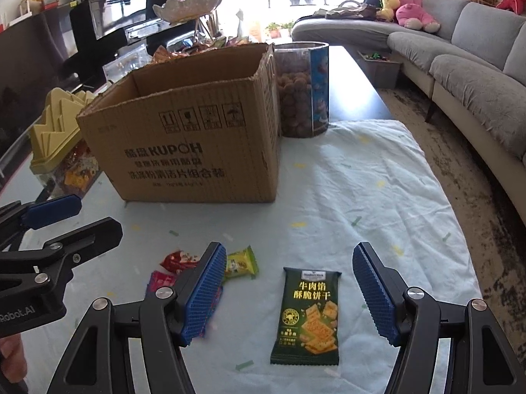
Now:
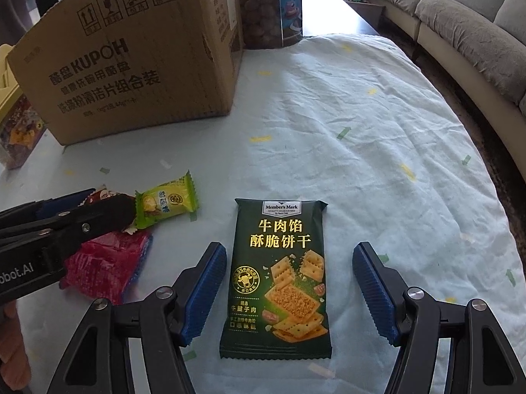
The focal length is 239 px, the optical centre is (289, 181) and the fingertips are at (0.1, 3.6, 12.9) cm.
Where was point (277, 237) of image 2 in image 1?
[310, 293]
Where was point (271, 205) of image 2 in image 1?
[307, 273]
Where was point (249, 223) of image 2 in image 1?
[293, 284]
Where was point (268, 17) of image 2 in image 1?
[302, 112]
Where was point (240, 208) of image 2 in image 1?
[287, 274]
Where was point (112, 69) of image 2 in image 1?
[186, 160]
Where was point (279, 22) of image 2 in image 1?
[311, 116]
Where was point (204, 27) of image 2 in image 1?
[263, 146]
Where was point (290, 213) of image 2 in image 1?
[318, 278]
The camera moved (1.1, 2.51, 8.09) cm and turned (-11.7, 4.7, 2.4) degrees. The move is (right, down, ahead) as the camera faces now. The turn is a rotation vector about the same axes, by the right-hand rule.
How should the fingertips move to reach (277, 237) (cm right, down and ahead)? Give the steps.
Match in image 1: (310, 293)
Lens distortion: too large to triangulate
Estimated depth ≈ 11.7 cm
Right of the camera = (x − centre x) × depth / focal length = (277 − 289) × 11.7 / 239 = -0.6 cm
Down from the camera = (y − centre y) × depth / focal length = (237 − 181) × 11.7 / 239 = 2.7 cm
From the fingertips = (right, down, depth) − fingertips = (-0.6, 2.7, 11.7) − (0.1, 3.6, 12.9) = (-0.7, -0.9, -1.2) cm
Would closing now pinch that exact spot? maybe
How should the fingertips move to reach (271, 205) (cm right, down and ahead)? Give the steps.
Match in image 1: (307, 273)
Lens distortion: too large to triangulate
Estimated depth ≈ 12.6 cm
Right of the camera = (x − centre x) × depth / focal length = (271 − 289) × 12.6 / 239 = -0.9 cm
Down from the camera = (y − centre y) × depth / focal length = (205 − 181) × 12.6 / 239 = 1.3 cm
From the fingertips = (right, down, depth) − fingertips = (-0.9, 1.3, 12.6) − (0.1, 3.6, 12.9) = (-1.0, -2.3, -0.3) cm
Would closing now pinch that exact spot? no
